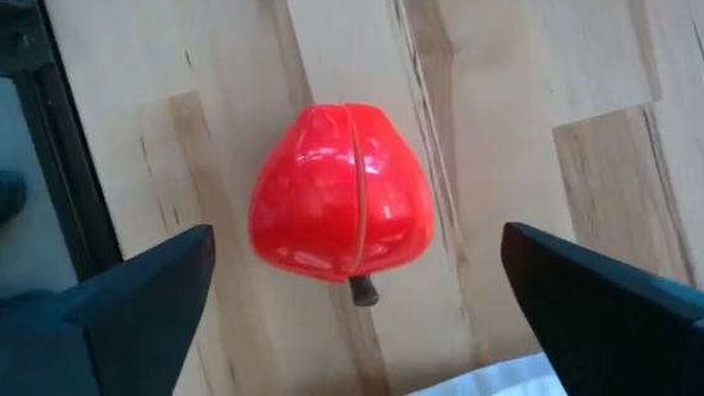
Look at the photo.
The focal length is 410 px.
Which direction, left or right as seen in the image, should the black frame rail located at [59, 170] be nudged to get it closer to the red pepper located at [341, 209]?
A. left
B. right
B
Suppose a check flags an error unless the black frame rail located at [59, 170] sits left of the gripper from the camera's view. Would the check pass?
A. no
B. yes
B
